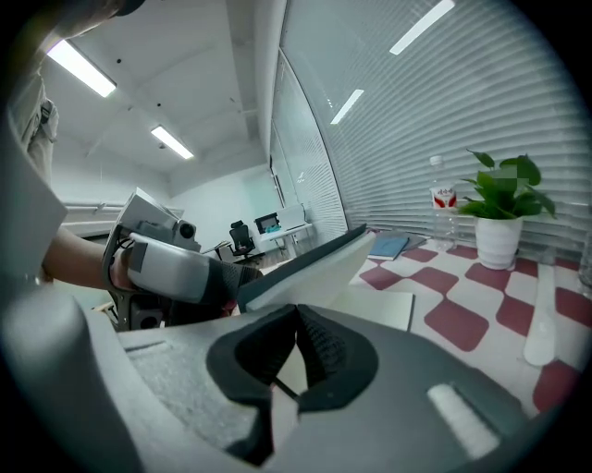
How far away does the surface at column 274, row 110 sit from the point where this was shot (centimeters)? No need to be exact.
Maybe 149 cm.
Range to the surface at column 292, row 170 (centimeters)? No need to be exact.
Somewhere near 167 cm.
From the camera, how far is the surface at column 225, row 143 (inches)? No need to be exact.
Approximately 127 in.
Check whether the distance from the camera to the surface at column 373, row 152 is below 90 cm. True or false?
True
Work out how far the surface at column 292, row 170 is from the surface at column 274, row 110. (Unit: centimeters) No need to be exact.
I get 93 cm.
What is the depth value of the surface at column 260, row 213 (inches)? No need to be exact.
Depth: 147 in.
